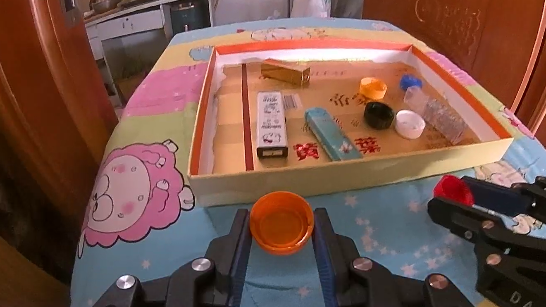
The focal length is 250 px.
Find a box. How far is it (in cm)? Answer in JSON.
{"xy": [233, 174], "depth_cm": 14.9}
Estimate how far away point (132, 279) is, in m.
0.062
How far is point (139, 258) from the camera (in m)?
0.135
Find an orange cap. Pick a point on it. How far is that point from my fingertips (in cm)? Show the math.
Where the fingertips would meet: at (282, 216), depth ≈ 13.1 cm
Orange cap: at (281, 217), depth ≈ 11.8 cm
Ahead = object depth − fingertip depth = 11.8 − 13.1 = -1.3 cm
Right of the fingertips ≈ 0.0 cm
Down from the fingertips ≈ -0.3 cm
Straight-line distance = √(ahead² + right² + down²) = √((-1.3)² + 0.0² + (-0.3)²) = 1.3 cm
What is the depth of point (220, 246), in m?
0.088
